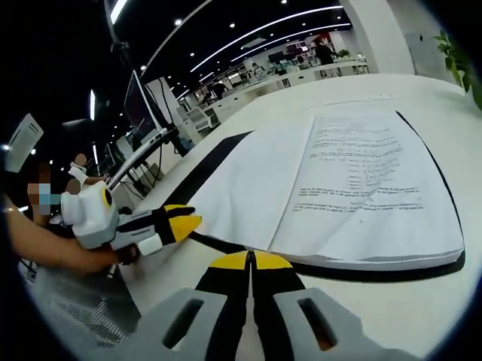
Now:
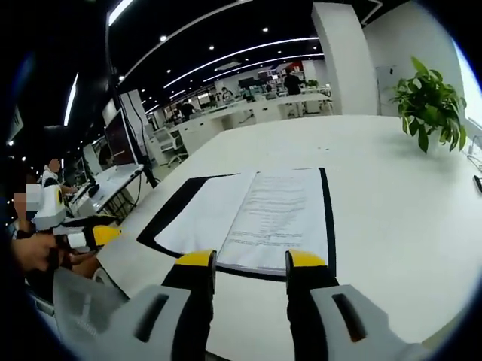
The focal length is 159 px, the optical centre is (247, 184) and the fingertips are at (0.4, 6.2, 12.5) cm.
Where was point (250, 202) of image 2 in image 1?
[319, 145]
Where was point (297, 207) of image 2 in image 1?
[394, 148]
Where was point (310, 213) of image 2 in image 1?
[414, 155]
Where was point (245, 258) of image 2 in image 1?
[334, 241]
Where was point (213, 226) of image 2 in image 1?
[267, 180]
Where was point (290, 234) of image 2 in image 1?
[400, 188]
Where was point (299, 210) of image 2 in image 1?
[397, 152]
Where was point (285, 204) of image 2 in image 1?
[373, 146]
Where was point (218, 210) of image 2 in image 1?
[271, 159]
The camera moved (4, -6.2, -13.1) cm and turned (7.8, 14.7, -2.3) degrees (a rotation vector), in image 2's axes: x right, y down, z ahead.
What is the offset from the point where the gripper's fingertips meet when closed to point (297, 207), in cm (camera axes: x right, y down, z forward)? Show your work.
Match in image 1: (394, 148)
Lens distortion: too large to triangulate
Depth ≈ 30.7 cm
Right of the camera ≈ 10.1 cm
Down from the camera ≈ 4.5 cm
Offset = (right, down, depth) - fingertips = (10.1, 4.5, 30.7) - (0.4, 6.2, 12.5) = (9.7, -1.7, 18.2) cm
If I closed now, would that point be between the fingertips? no
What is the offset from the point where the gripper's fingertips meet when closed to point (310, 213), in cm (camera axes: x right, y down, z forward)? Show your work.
Match in image 1: (414, 155)
Lens distortion: too large to triangulate
Depth ≈ 28.2 cm
Right of the camera ≈ 12.0 cm
Down from the camera ≈ 5.5 cm
Offset = (right, down, depth) - fingertips = (12.0, 5.5, 28.2) - (0.4, 6.2, 12.5) = (11.6, -0.7, 15.7) cm
If I closed now, would that point be between the fingertips? no
